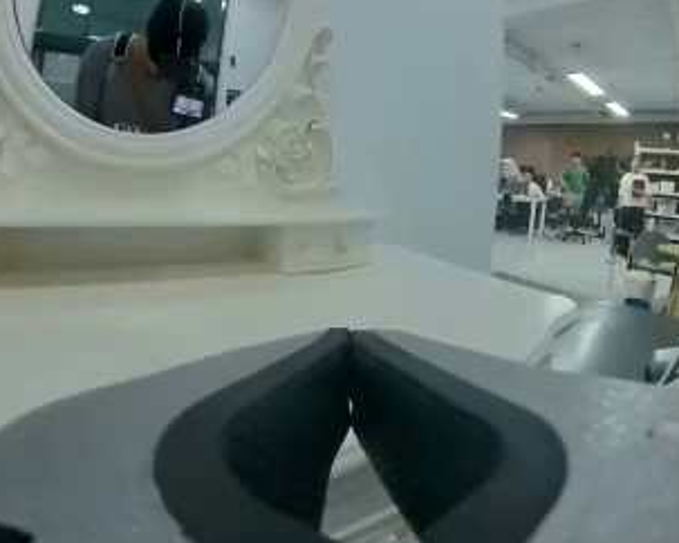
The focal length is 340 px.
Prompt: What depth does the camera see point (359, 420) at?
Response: Close to 11.6 cm.

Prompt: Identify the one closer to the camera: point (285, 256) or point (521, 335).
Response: Looks like point (521, 335).

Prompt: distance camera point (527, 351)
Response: It's 32.3 cm away.

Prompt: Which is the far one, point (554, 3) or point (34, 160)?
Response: point (554, 3)

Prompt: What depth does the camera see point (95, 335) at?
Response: Roughly 29.5 cm from the viewpoint.

